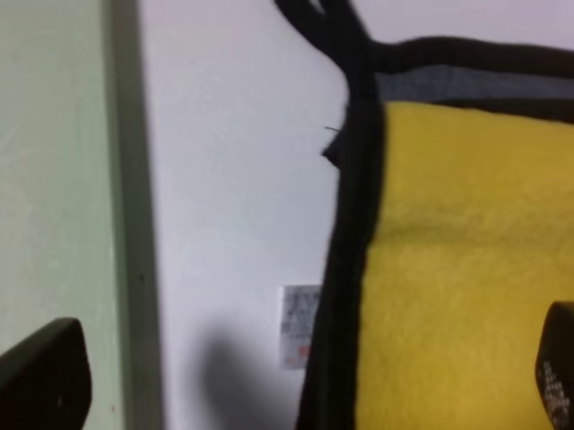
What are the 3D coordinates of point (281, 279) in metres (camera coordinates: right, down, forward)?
(-0.002, 0.022, 0.178)

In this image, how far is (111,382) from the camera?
7.10 inches

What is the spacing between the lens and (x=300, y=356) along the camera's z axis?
0.570 feet

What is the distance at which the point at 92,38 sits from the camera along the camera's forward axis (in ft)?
0.653

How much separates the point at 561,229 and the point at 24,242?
17.2cm

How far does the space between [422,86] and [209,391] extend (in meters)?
0.120

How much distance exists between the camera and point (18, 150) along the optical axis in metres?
0.194

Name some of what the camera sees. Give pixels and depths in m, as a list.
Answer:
- small white label [300,327]: 0.175 m
- tray [54,179]: 0.191 m

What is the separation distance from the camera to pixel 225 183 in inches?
7.28

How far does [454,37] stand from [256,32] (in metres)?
0.066

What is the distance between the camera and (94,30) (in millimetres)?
200

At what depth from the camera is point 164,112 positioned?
0.191m

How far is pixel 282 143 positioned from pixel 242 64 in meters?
0.032

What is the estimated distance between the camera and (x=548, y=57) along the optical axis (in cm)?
17.4

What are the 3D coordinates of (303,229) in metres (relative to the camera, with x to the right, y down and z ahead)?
(0.006, 0.006, 0.179)
